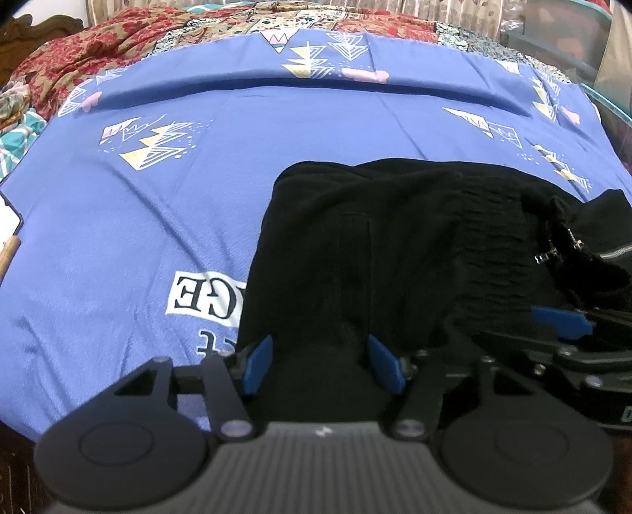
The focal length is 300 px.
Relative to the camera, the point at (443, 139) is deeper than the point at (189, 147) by 1.9 in.
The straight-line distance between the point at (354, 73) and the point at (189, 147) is 12.9 in.
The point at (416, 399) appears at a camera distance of 2.8 in.
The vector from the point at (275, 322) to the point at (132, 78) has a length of 25.3 in.
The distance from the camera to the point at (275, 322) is 5.4 in.
